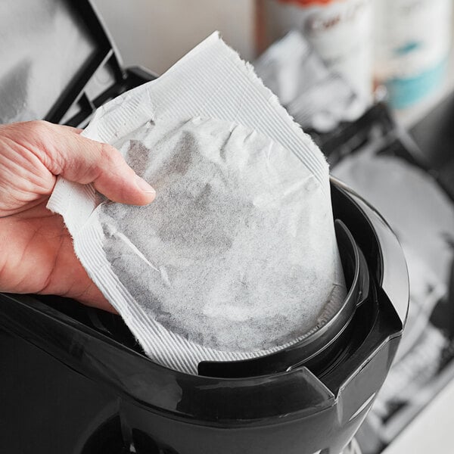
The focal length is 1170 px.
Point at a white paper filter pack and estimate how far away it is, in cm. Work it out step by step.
Location: (211, 218)
Opposite edges: (181, 60), (238, 357)
Size in the image = √((238 − 181)² + (357 − 60)²) = 302 px
Real size ≈ 14.0 cm
Distance = focal length × real size ÷ size in the image = 1170 × 14.0 ÷ 302 = 54.2 cm
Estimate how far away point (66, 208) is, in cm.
53.8
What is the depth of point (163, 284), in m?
0.532
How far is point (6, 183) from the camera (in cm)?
56.0
